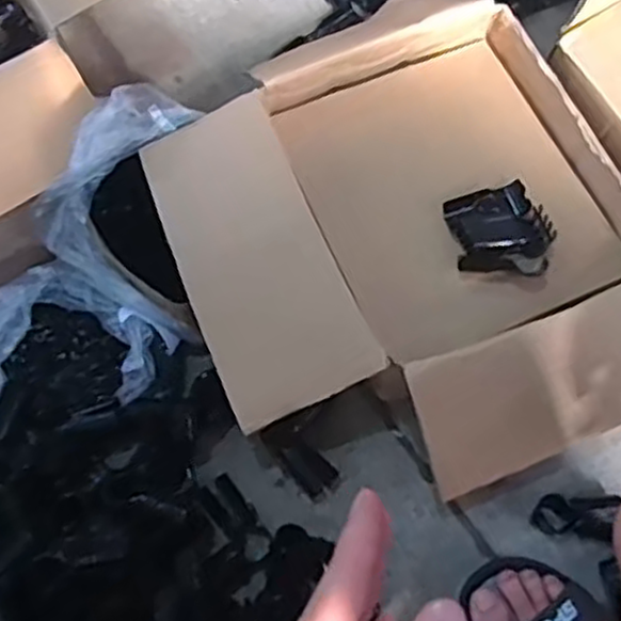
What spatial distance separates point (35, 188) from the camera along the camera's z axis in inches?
29.88

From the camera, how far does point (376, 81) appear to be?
31.64 inches

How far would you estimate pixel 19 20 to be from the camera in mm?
875

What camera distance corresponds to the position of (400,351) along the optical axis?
73.2cm

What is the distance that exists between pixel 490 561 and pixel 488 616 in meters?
0.043

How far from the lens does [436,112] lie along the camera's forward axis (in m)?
0.791

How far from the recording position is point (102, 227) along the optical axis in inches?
31.43

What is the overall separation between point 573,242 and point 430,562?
1.089ft

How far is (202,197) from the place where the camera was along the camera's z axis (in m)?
0.711

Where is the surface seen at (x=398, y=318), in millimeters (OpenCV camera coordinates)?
(82, 4, 738)

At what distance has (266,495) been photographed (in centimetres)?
76.2

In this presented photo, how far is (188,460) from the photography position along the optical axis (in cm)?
76.0

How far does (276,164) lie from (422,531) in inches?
14.59

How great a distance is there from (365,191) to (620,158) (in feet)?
0.826

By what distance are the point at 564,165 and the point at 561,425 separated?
0.854 ft

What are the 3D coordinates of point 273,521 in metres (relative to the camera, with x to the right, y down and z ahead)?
(-0.034, 0.187, 0.749)

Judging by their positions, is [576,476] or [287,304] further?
[576,476]

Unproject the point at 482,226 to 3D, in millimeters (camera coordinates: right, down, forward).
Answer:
(163, -82, 734)

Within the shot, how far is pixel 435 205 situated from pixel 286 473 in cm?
29.6
